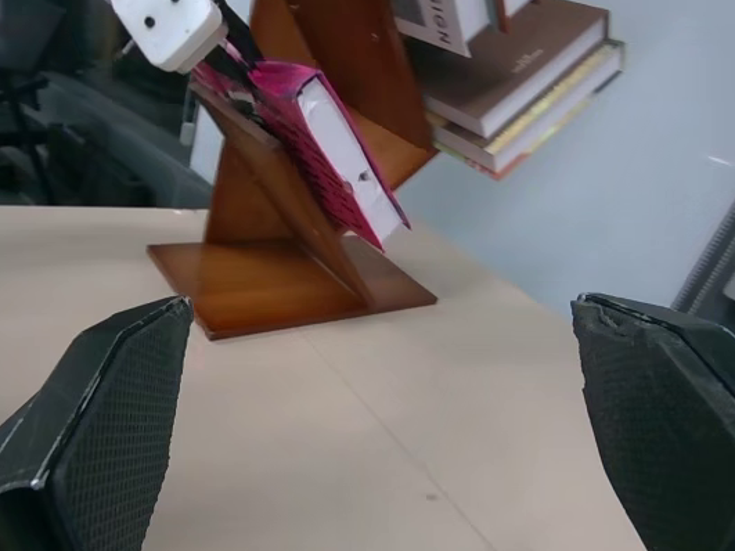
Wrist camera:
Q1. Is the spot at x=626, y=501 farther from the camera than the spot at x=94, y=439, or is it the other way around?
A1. The spot at x=626, y=501 lies farther out.

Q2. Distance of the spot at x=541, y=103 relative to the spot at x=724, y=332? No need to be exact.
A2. I get 42 cm.

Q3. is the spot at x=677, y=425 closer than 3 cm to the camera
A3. nope

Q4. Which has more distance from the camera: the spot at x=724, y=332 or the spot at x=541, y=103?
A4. The spot at x=541, y=103.

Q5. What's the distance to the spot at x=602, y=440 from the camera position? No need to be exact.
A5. Around 9 cm.

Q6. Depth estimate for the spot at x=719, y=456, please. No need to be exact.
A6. Estimated at 7 cm.

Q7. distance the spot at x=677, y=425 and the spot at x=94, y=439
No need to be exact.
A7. That's roughly 7 cm.

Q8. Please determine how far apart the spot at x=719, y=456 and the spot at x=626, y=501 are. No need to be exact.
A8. About 2 cm.

